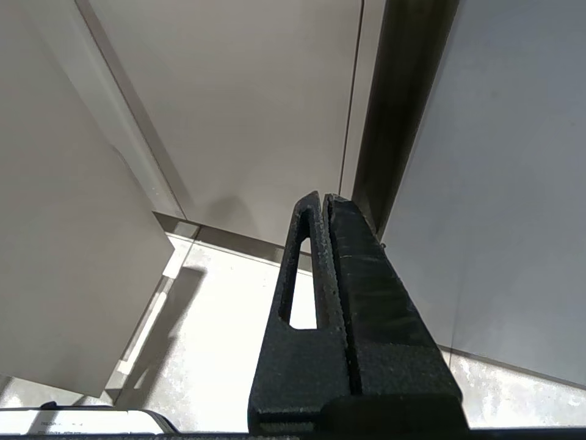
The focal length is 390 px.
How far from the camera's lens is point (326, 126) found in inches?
18.45

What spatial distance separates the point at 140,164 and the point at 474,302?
581 mm

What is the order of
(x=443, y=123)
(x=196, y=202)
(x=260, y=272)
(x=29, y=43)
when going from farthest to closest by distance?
(x=260, y=272) > (x=196, y=202) > (x=29, y=43) > (x=443, y=123)

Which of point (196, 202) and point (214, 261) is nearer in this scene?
point (196, 202)

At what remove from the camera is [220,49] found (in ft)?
1.383

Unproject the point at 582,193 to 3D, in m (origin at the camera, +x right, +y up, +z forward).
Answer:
(0.238, 0.022, 0.318)

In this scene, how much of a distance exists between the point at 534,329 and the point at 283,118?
17.68 inches

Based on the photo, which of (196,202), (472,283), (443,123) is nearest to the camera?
(443,123)

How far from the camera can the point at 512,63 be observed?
9.98 inches

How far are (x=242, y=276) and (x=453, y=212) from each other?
579 millimetres

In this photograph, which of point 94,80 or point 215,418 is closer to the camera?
point 94,80

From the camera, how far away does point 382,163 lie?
50.7 cm

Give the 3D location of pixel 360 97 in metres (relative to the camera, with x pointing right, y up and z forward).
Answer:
(0.072, 0.131, 0.420)

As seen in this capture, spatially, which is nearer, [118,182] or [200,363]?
[118,182]

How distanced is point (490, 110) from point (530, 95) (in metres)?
0.027

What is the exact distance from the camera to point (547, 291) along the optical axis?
0.451 metres

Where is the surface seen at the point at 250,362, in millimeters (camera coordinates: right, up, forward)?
(-88, -296, 813)

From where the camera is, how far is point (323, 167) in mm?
534

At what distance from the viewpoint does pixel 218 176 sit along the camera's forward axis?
641 millimetres

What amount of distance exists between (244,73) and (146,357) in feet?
2.092

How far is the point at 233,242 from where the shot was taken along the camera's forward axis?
3.011 ft

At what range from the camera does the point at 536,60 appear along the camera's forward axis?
247mm

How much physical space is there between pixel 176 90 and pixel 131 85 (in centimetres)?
6.8
